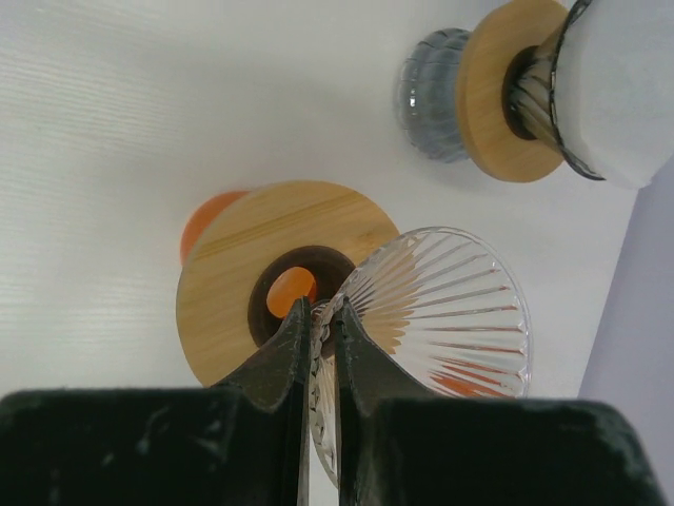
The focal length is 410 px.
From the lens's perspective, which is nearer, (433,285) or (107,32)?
(433,285)

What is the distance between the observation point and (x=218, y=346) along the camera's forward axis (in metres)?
0.182

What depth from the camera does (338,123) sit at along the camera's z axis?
13.13 inches

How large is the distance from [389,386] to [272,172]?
26.3 centimetres

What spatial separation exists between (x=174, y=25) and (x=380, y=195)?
0.201 meters

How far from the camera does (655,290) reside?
0.520m

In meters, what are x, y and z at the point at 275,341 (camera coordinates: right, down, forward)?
(-0.016, 0.022, 0.106)

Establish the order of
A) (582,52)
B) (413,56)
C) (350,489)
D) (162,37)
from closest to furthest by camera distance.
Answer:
(350,489) → (582,52) → (162,37) → (413,56)

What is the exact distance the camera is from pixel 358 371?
8.6 centimetres

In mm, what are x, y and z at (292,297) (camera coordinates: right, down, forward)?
(-22, 21, 206)

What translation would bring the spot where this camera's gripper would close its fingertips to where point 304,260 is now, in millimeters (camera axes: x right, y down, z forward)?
(-11, -18, 45)

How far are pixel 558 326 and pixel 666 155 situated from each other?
0.339 meters

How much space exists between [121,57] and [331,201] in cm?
18.1

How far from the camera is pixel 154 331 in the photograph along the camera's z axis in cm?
30.5

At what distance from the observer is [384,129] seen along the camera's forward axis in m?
0.353

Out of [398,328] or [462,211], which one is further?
[462,211]

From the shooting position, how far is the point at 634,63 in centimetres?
20.7

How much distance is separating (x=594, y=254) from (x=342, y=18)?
42.8cm

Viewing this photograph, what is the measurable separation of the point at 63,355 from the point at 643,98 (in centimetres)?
38.7

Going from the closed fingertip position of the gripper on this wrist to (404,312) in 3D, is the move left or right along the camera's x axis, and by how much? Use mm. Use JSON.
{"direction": "right", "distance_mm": 31}

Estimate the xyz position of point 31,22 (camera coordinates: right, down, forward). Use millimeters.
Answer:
(-177, -135, 237)

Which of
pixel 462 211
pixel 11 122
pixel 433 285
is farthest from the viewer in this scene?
pixel 462 211

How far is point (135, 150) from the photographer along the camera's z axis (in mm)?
274

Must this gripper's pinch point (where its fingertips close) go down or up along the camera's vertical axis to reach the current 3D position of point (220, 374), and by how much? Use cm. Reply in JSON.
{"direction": "down", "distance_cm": 3.3}

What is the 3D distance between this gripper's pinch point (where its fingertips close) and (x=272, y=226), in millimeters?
53

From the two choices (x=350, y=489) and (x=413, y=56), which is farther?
(x=413, y=56)

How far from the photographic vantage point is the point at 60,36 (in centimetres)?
24.4
